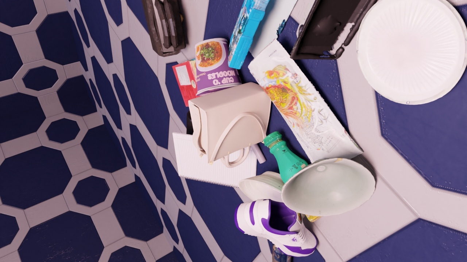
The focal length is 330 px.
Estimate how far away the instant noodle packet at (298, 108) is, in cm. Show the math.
Opposite edges: (265, 47), (349, 158)
True size parallel to the image plane: about 28.2 cm
Size in the image = sqrt((349 - 265)^2 + (158 - 47)^2) = 139 px
Distance from the camera = focal length * true size / size in the image = 330 * 28.2 / 139 = 66.9 cm
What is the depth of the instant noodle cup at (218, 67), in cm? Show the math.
Opposite edges: (205, 40), (219, 90)
True size parallel to the image plane: about 12.9 cm
Size in the image = sqrt((219 - 205)^2 + (90 - 40)^2) = 52 px
Distance from the camera = focal length * true size / size in the image = 330 * 12.9 / 52 = 81.9 cm
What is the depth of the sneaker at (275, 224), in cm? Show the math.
Opposite edges: (238, 206), (316, 245)
True size parallel to the image plane: about 20.2 cm
Size in the image = sqrt((316 - 238)^2 + (245 - 206)^2) = 87 px
Distance from the camera = focal length * true size / size in the image = 330 * 20.2 / 87 = 76.6 cm
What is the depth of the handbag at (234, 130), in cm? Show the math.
Opposite edges: (233, 86), (233, 167)
True size parallel to the image plane: about 19.1 cm
Size in the image = 167 - 86 = 81 px
Distance from the camera = focal length * true size / size in the image = 330 * 19.1 / 81 = 77.8 cm
